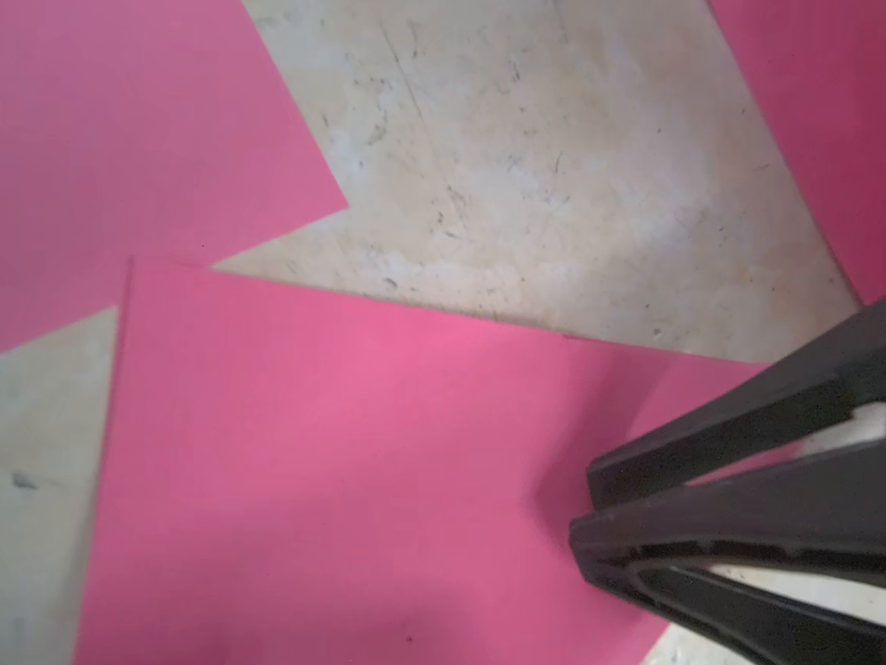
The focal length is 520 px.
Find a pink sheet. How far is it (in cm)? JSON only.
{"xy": [334, 578], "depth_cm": 10.6}
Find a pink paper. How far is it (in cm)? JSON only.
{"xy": [877, 76], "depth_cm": 17.3}
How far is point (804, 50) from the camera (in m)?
0.163
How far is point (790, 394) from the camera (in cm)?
9.3
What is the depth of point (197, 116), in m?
0.104
